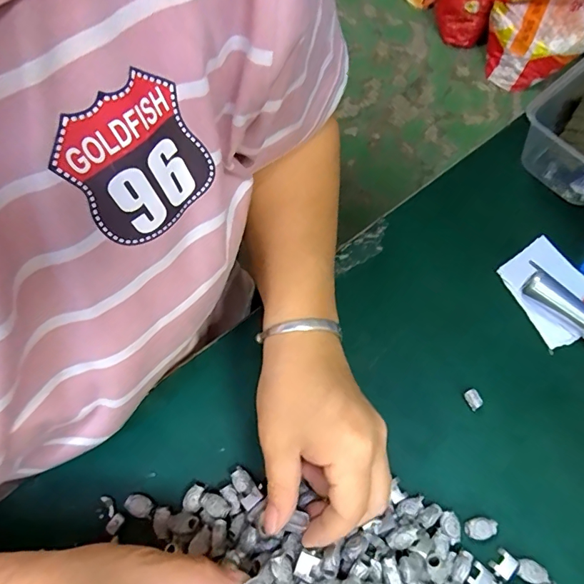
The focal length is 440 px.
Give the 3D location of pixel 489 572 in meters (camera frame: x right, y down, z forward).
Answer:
(0.126, 0.179, 0.278)

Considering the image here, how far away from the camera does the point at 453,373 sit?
33.2 cm

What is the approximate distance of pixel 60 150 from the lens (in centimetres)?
15.4

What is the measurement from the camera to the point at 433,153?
1361 mm

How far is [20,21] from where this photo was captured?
12.9cm

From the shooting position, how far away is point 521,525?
0.293m

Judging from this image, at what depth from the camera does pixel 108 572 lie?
0.204 meters

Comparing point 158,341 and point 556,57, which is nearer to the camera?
point 158,341

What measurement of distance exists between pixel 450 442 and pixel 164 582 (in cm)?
20.5

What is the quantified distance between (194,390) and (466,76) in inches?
59.56

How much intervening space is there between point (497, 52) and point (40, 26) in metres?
1.678

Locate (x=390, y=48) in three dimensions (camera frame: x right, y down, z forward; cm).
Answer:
(35.8, -88.3, 158.1)

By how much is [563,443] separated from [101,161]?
0.345 metres

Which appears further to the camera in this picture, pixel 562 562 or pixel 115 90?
pixel 562 562

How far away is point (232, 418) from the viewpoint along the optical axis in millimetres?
318

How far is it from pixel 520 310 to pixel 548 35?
4.686ft

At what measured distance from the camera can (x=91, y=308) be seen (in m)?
0.201

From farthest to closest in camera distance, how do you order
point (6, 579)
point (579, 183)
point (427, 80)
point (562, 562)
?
point (427, 80) → point (579, 183) → point (562, 562) → point (6, 579)

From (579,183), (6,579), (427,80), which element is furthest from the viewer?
(427,80)

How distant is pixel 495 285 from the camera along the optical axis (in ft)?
1.197

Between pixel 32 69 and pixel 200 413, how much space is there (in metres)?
0.241

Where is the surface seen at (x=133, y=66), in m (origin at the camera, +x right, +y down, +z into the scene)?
(-0.057, -0.081, 0.157)

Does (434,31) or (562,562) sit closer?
(562,562)
